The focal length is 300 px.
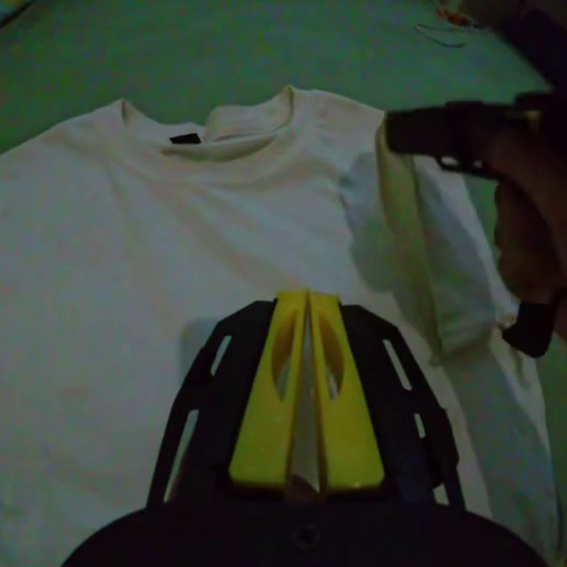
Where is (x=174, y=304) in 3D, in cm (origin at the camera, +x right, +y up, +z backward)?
(-11.9, -2.1, -31.2)

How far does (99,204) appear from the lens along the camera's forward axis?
0.333 m

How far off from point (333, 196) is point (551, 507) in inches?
23.48

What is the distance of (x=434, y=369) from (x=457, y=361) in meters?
0.040

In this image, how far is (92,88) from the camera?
417 mm

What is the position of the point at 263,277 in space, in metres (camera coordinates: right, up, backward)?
(-0.022, 0.007, -0.336)

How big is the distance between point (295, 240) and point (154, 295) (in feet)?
0.570

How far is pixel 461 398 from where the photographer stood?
0.312 meters

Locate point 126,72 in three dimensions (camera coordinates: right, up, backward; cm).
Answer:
(-29.9, 39.5, -44.0)

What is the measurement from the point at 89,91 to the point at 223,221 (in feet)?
1.306

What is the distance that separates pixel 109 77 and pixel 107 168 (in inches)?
10.22

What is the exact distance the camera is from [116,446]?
252mm

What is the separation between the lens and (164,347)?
29.5cm

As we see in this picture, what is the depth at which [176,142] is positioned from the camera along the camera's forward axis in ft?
1.172

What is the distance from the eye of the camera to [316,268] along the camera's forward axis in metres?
0.350

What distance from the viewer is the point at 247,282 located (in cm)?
33.2

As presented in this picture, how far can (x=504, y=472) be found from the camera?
279 millimetres

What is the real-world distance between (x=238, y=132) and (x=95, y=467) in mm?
432
